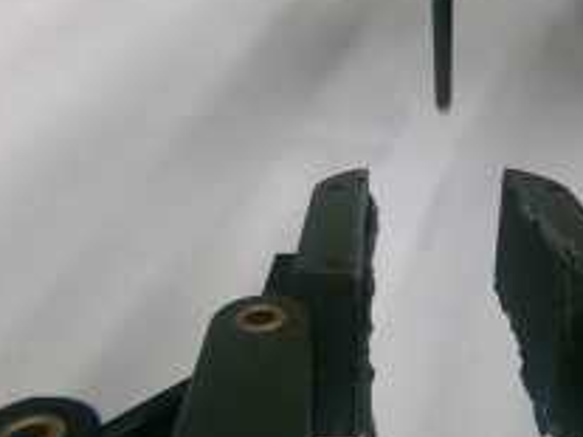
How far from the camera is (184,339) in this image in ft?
0.623

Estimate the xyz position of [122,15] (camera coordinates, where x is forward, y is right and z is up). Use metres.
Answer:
(0.250, -0.066, 0.081)

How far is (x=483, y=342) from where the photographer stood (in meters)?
0.201

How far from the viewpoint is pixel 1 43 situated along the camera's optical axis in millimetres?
235

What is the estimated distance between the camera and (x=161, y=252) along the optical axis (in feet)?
0.666

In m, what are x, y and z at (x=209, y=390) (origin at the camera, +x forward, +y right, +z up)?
(0.064, -0.008, -0.017)

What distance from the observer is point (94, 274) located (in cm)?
19.7

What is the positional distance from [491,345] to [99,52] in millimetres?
178

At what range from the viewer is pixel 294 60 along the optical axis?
25.2 cm

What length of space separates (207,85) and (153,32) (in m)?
0.033

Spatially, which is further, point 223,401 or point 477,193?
point 477,193

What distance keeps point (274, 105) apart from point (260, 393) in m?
0.186

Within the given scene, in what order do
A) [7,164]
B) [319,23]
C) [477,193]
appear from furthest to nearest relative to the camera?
1. [319,23]
2. [477,193]
3. [7,164]

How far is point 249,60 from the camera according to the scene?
0.248 metres

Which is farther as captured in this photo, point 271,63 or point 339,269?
point 271,63

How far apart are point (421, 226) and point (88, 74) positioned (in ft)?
0.438

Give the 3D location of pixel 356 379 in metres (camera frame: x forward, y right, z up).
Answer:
(0.081, 0.009, -0.021)

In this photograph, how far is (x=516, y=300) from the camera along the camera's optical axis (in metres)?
0.093

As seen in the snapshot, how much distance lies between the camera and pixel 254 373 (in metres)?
0.066

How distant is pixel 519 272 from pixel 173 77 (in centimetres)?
17.8

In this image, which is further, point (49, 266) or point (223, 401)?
point (49, 266)

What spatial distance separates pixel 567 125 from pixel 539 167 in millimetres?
32

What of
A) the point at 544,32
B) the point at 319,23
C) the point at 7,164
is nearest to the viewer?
the point at 7,164
